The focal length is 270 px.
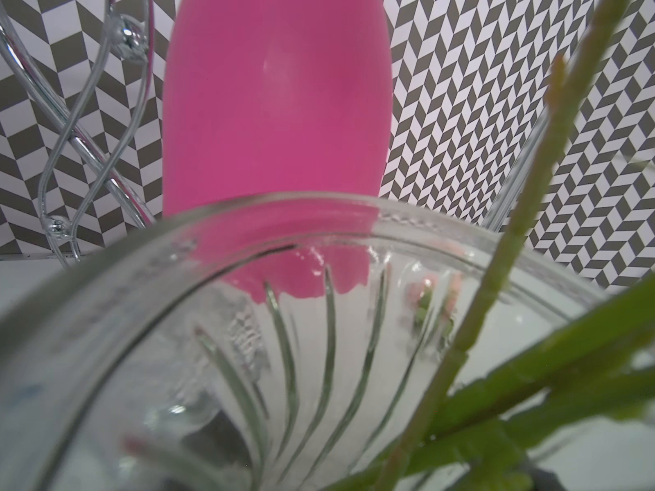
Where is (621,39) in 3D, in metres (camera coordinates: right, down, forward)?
(0.503, -0.332, 0.481)

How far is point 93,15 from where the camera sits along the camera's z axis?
0.244 m

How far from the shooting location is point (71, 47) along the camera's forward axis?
24.7 cm

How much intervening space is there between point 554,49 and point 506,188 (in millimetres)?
263

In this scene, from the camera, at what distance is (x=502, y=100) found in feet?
1.721

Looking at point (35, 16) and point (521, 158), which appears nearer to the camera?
point (35, 16)

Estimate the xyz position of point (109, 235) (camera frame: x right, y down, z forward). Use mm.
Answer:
(-280, -12, 346)

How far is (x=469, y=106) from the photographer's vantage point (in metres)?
0.493

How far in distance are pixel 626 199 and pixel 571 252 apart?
138 millimetres

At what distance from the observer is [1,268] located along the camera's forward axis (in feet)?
0.945

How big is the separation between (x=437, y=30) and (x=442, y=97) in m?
0.092

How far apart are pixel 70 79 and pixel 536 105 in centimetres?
75.9

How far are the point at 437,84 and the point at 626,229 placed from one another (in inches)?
20.28

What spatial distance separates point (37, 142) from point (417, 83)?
46.6 centimetres

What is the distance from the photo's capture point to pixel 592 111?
21.68 inches

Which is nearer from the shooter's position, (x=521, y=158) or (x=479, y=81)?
(x=479, y=81)

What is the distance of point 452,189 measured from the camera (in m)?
0.598

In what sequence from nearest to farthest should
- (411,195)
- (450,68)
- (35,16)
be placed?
(35,16) < (450,68) < (411,195)

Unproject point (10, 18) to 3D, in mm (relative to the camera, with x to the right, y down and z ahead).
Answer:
(-260, -174, 222)

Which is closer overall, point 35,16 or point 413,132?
point 35,16

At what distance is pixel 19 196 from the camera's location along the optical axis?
280mm

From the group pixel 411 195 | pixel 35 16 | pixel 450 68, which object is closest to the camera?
pixel 35 16

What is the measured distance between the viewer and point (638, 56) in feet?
1.570
